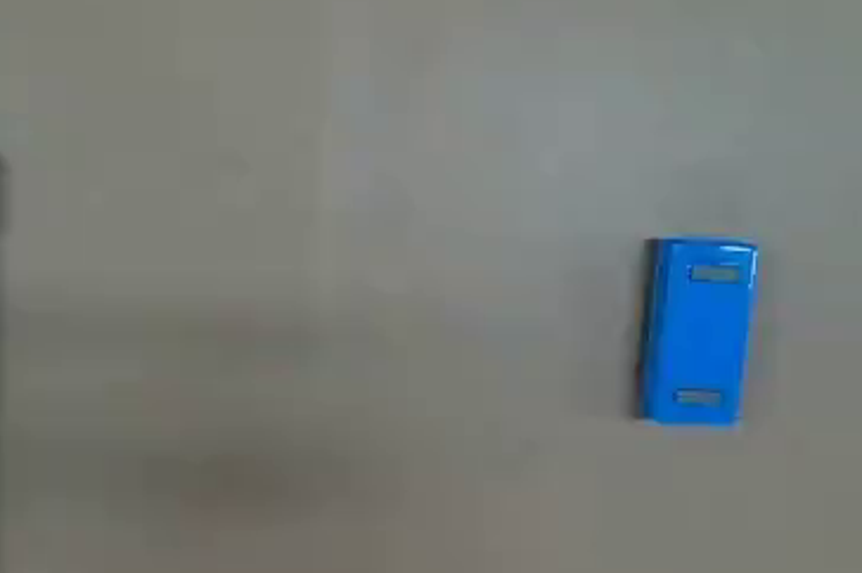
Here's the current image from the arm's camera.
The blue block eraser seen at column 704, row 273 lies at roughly 52.3 cm from the camera.
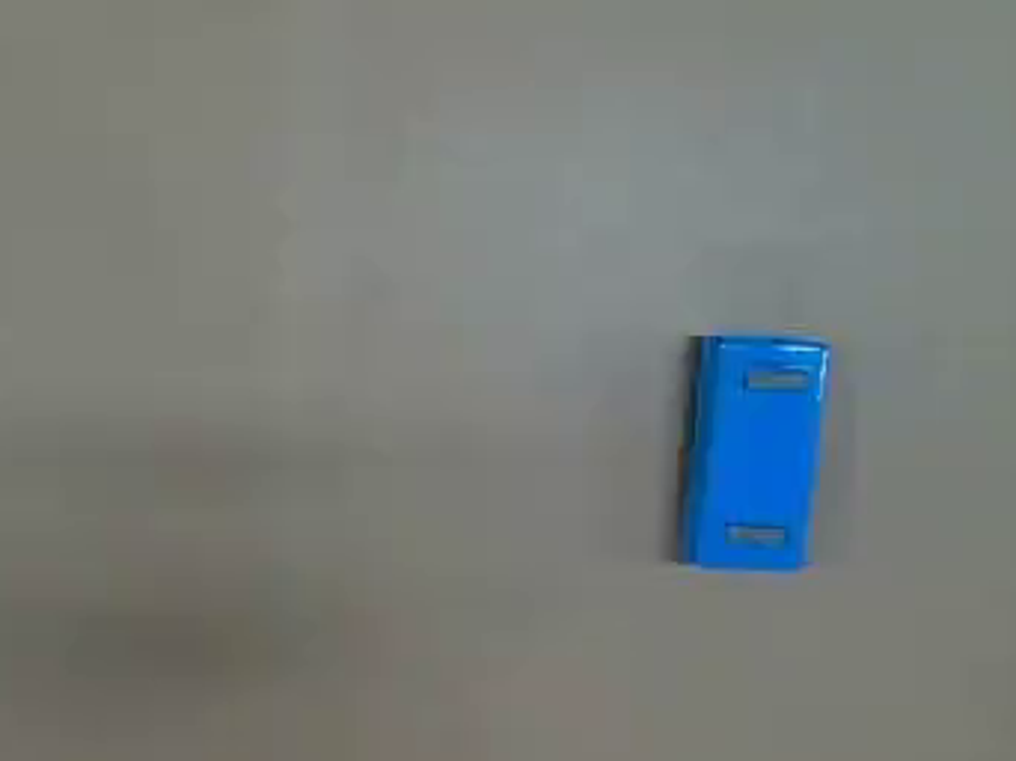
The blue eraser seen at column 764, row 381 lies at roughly 52.4 cm from the camera.
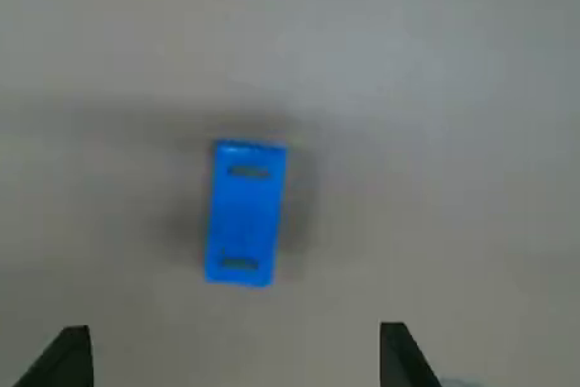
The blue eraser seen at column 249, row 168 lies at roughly 36.2 cm from the camera.
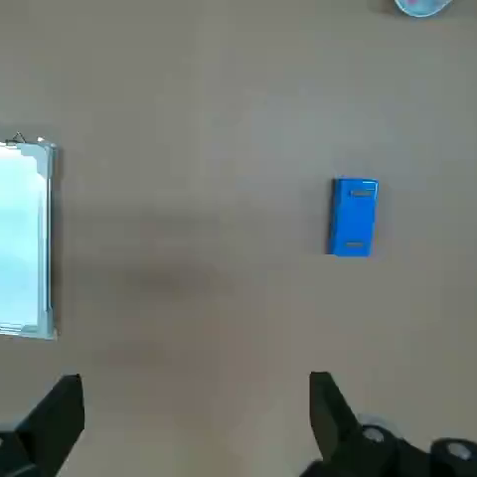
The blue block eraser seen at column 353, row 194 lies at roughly 52.5 cm from the camera.
